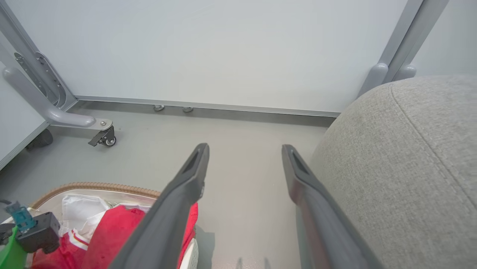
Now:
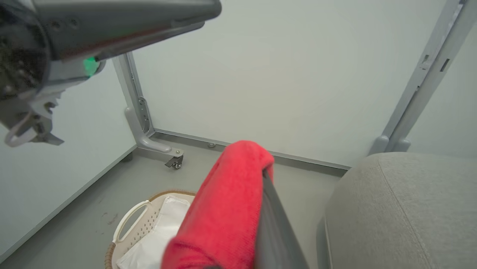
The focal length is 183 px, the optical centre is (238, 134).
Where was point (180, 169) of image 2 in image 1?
[115, 145]
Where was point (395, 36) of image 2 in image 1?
out of view
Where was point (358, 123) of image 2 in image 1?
[348, 46]
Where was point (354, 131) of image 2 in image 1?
[343, 60]
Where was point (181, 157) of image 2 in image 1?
[110, 129]
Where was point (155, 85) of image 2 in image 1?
[47, 29]
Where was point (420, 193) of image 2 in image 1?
out of view
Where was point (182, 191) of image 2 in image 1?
[85, 185]
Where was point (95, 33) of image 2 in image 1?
out of view
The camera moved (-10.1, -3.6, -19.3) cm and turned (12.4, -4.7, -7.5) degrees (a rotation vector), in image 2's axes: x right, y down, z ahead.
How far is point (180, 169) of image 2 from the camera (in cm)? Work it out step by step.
In image 1: (115, 145)
Lens distortion: small
Without the rotation = (115, 145) rotated by (-12.4, 4.7, 7.5) degrees = (130, 169)
Parallax in x = 130 − 180 = -50 px
Pixels from centre = 130 − 238 = -108 px
Depth = (focal length × move right − pixels from centre × move ahead) / parallax = (183 × (-10.1) − (-108) × (-19.3)) / (-50) = (-1848.3 − 2084.4) / (-50) = -3932.7 / (-50) = 78.7 cm
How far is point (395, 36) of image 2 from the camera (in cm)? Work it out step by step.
In image 1: out of view, so can't triangulate
Depth ≈ 46.4 cm
